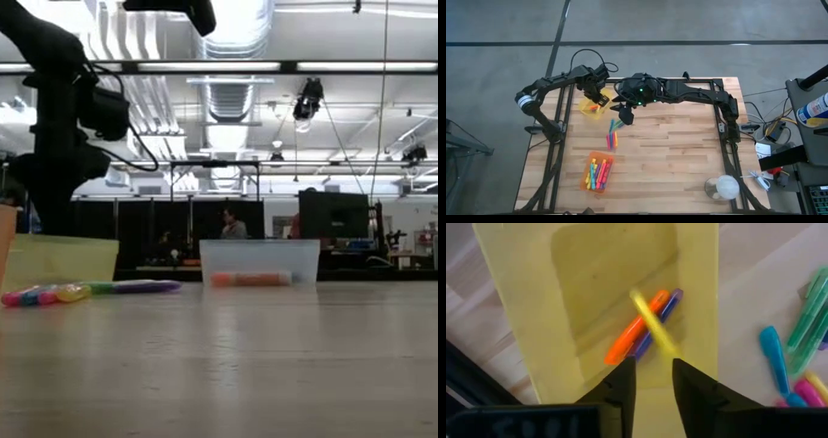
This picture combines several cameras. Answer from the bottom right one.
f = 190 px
sideways and up-down end effector shift to the yellow bin located at (595, 294) ... 0.050 metres left, 0.028 metres up
the orange marker located at (637, 330) sideways distance from gripper ... 0.012 metres left
the blurred yellow marker located at (654, 325) vertical misalignment, end effector frame ... 0.003 metres up
fingertips to the orange marker located at (637, 330) along approach axis ... 0.074 metres
depth to the blurred yellow marker located at (654, 325) ... 0.170 metres
